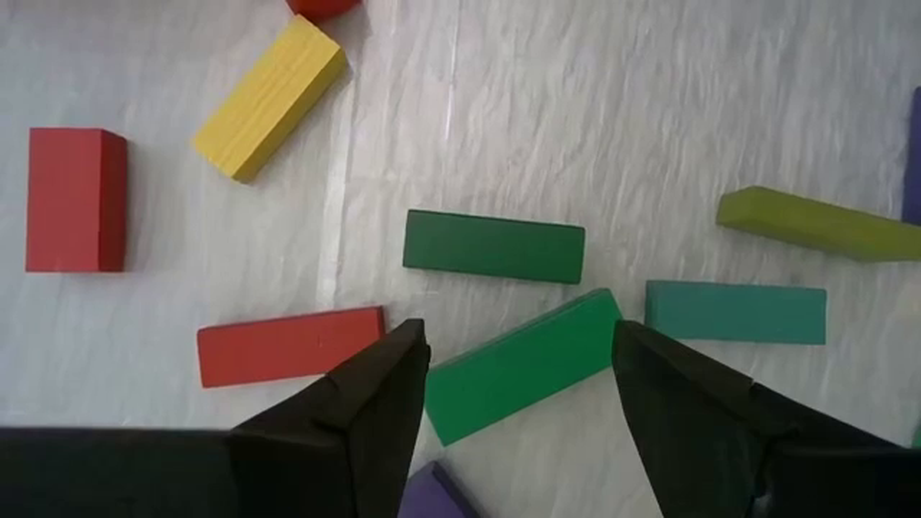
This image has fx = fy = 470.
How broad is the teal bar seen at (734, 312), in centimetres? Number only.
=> 2.3
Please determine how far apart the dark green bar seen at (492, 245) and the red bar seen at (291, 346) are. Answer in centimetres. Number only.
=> 9.3
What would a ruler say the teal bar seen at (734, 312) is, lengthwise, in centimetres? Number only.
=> 7.4
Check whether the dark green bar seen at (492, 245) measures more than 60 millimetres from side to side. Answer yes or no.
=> no
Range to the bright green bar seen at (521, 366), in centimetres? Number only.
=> 19.2
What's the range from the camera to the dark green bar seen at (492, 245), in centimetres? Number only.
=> 19.4
